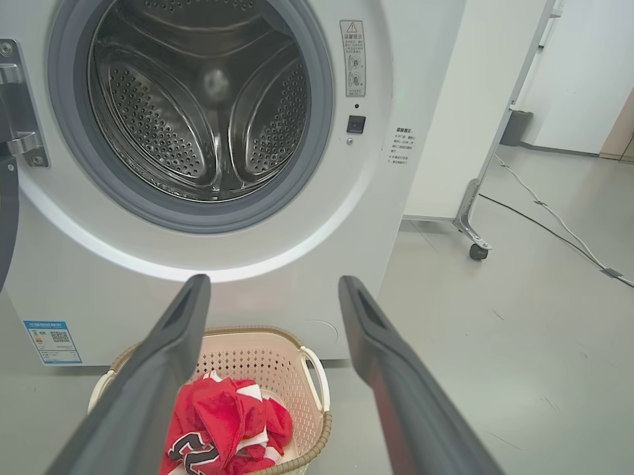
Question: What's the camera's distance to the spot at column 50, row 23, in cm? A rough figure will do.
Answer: About 31 centimetres

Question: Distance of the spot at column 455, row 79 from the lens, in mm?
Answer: About 1027 millimetres

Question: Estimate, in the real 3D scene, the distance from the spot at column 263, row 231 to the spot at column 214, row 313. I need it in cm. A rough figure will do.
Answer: About 16 centimetres

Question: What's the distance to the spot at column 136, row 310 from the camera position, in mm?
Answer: About 477 millimetres

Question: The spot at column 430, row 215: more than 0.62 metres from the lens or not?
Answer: Yep

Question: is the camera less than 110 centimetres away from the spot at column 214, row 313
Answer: Yep

